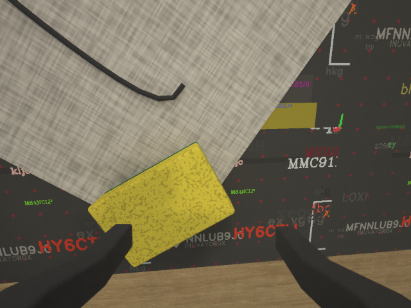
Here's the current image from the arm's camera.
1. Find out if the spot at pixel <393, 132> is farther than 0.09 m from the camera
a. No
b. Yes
b
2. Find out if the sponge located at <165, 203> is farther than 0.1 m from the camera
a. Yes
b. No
a
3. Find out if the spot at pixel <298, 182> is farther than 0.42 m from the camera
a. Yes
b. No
b
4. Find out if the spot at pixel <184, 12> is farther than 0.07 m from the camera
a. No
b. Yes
b
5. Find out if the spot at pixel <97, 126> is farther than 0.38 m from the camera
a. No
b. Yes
a
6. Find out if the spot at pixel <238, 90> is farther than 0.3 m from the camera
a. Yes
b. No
b
